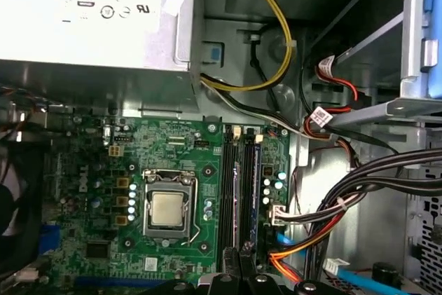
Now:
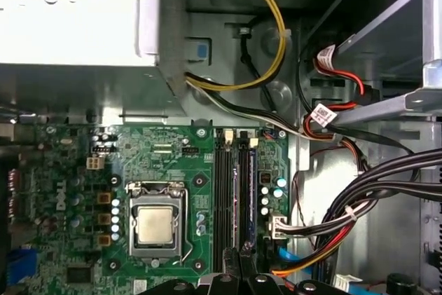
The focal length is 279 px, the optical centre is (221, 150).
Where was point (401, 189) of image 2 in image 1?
[387, 184]
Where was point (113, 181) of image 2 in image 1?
[131, 167]
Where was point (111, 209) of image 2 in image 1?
[129, 192]
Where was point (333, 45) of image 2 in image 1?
[333, 56]
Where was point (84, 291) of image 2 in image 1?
[101, 265]
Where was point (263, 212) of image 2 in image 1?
[265, 202]
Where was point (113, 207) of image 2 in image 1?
[130, 190]
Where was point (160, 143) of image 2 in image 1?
[174, 136]
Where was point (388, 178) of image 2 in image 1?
[376, 174]
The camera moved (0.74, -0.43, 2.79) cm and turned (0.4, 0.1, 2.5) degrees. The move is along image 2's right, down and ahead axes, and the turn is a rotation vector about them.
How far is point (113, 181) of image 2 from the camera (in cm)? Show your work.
Match in image 1: (131, 167)
Lens distortion: small
Without the rotation = (131, 167) rotated by (-0.4, -0.1, -2.5) degrees = (131, 173)
Parallax in x = 131 - 113 = 18 px
Pixels from centre = 131 - 221 = -90 px
Depth = (focal length * move right - pixels from centre * move ahead) / parallax = (279 * 0.74 - (-90) * 2.79) / 18 = (206.46 - (-251.1)) / 18 = 457.56 / 18 = 25.4 cm
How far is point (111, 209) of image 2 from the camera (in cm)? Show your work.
Match in image 1: (129, 192)
Lens distortion: small
Without the rotation = (129, 192) rotated by (-0.4, -0.1, -2.5) degrees = (130, 198)
Parallax in x = 130 - 111 = 19 px
Pixels from centre = 130 - 221 = -91 px
Depth = (focal length * move right - pixels from centre * move ahead) / parallax = (279 * 0.74 - (-91) * 2.79) / 19 = (206.46 - (-253.89)) / 19 = 460.35 / 19 = 24.2 cm
